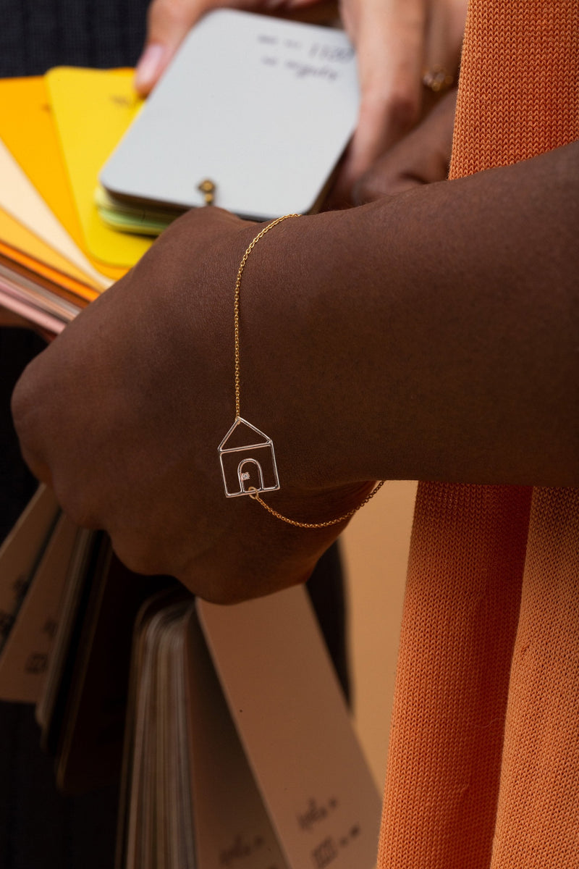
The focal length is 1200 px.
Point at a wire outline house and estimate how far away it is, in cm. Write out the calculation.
Location: (247, 462)
Endpoints: (240, 416), (249, 492)
Span in pixels = sqrt((249 - 240)**2 + (492 - 416)**2) = 77 px
Physical span ~ 1.5 cm
Depth = focal length * physical span / span in pixels = 1200 * 1.5 / 77 = 23.4 cm
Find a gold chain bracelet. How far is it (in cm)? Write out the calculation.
Location: (252, 442)
Endpoints: (258, 233), (276, 517)
Span in pixels = sqrt((276 - 258)**2 + (517 - 233)**2) = 285 px
Physical span ~ 5.4 cm
Depth = focal length * physical span / span in pixels = 1200 * 5.4 / 285 = 22.7 cm
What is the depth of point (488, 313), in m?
0.188
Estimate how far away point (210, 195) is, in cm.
30.5
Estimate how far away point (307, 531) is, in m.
0.242
